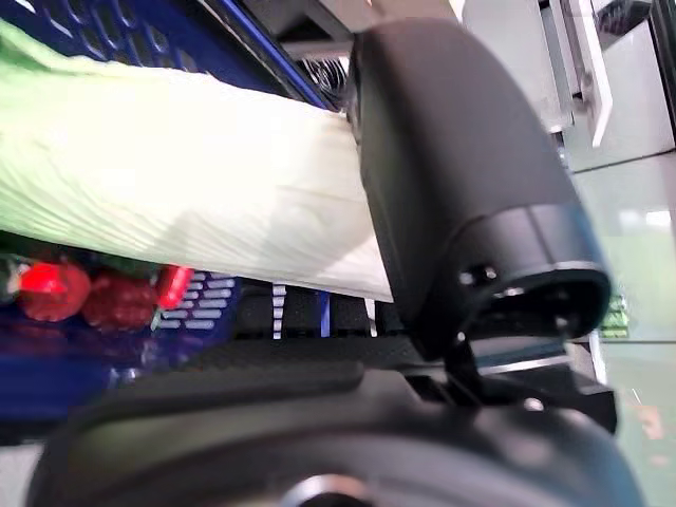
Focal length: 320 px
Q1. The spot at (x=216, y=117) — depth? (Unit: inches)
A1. That's 4.8 inches.

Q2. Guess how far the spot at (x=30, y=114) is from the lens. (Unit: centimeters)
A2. Estimated at 12.3 centimeters.

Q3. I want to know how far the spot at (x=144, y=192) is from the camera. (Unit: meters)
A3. Close to 0.121 meters.

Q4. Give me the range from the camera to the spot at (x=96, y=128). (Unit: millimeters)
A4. I'd estimate 123 millimeters.

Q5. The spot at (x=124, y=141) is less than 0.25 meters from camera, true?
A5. yes

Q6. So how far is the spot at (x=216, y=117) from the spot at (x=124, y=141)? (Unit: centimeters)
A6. Somewhere around 3.6 centimeters.

